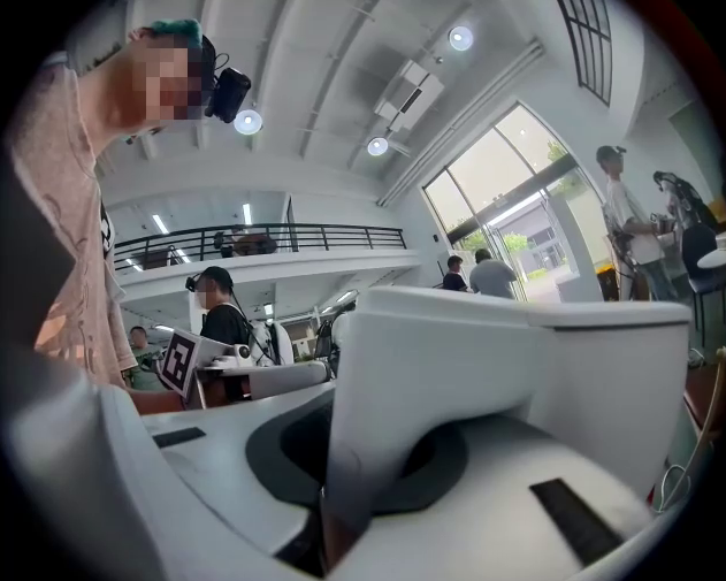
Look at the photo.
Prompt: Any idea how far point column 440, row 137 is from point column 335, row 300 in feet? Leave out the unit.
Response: 16.5

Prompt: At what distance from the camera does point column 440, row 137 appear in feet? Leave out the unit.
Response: 8.9

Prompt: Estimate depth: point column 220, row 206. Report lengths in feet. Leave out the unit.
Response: 11.5

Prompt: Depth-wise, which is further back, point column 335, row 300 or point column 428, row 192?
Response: point column 335, row 300

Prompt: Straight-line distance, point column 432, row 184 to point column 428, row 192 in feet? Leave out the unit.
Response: 0.7

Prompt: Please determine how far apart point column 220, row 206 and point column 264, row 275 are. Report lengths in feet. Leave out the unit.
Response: 10.0

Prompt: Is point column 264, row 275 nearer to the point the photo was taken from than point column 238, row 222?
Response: Yes.

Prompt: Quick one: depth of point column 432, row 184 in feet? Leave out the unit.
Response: 12.7

